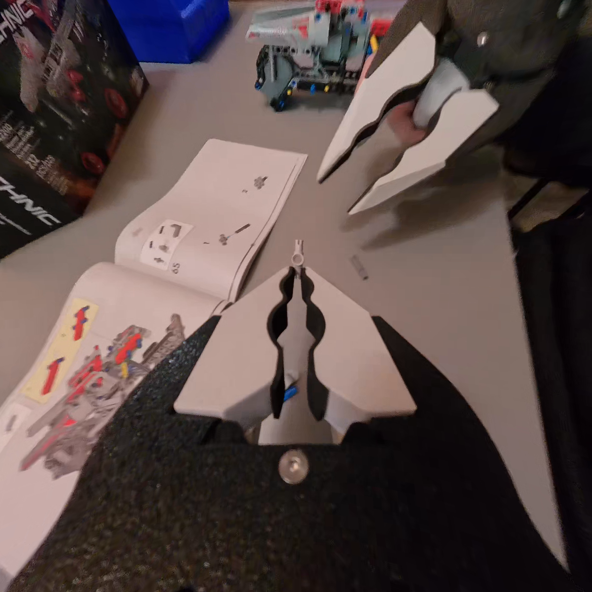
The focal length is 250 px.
[request] Is the open instruction booklet at (208, 218) nearer the camera than the blue bin at (170, 29) is?
[reply] Yes.
[request] How much distance separates the camera from the spot at (23, 59)? Tell me briefly.
[reply] The spot at (23, 59) is at a depth of 0.209 meters.
[request] Is the camera closer to the spot at (353, 373) than to the spot at (271, 262)?
[reply] Yes.
[request] I want to know how far the spot at (271, 244) is from the open instruction booklet at (208, 218). Use a full sentence.
[reply] The spot at (271, 244) and the open instruction booklet at (208, 218) are 0.070 meters apart.
[request] Which of these is closer to the viewer: the spot at (275, 372) or the spot at (88, 17)? Use a full sentence.
[reply] In the depth comparison of the spot at (275, 372) and the spot at (88, 17), the closer one is the spot at (275, 372).
[request] The spot at (65, 49) — depth? Use a full sentence.
[reply] From the viewpoint of this photo, the spot at (65, 49) is 0.243 meters away.
[request] Please give distance of the spot at (88, 17) from the blue bin at (170, 29). Use a full sentence.
[reply] The straight-line distance between the spot at (88, 17) and the blue bin at (170, 29) is 0.127 meters.
